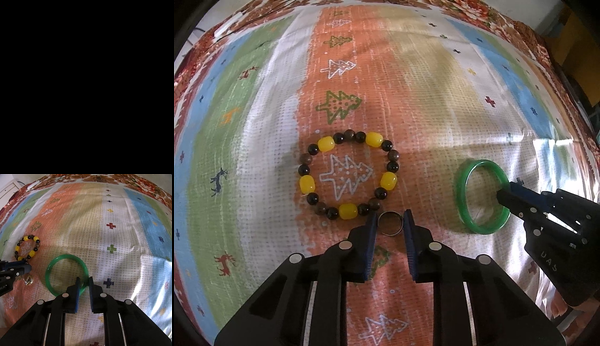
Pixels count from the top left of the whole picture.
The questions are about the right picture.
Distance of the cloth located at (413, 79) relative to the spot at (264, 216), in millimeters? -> 200 millimeters
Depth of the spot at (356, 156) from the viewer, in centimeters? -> 12.8 centimeters
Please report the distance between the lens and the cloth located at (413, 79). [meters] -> 0.161 meters
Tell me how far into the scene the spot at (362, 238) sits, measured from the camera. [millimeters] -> 87 millimeters
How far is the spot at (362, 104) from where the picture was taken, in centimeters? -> 14.2 centimeters
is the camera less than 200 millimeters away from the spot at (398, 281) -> Yep
